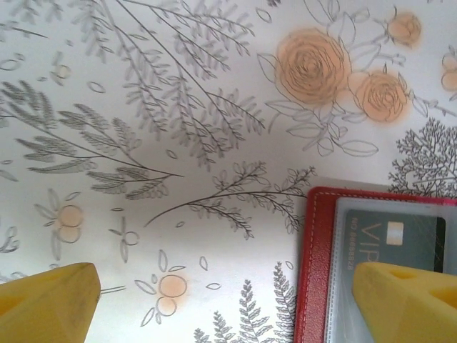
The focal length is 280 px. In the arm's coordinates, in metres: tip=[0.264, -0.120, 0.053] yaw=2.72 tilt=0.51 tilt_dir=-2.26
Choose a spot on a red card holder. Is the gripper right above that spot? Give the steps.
Red card holder: pixel (321, 206)
Going straight down, the gripper lands at: (222, 245)
Offset right in the image ≈ 0.049 m
Offset up in the image ≈ 0.018 m
Image right, in the arm's axes = (cos(yaw), sin(yaw)) = (cos(2.72), sin(2.72)) = (-0.912, 0.409)
Image up, in the arm's axes = (-sin(yaw), cos(yaw)) = (-0.409, -0.912)
Move = offset right * image right + offset up * image up = 0.049 * (-0.912, 0.409) + 0.018 * (-0.409, -0.912) = (-0.052, 0.004) m
Goal = tip + move = (0.264, -0.120) + (-0.052, 0.004) = (0.212, -0.116) m
Distance to move = sqrt((-0.052)^2 + 0.004^2) = 0.052 m
Lined up (within 0.02 m)? 0.052 >= 0.02, so no
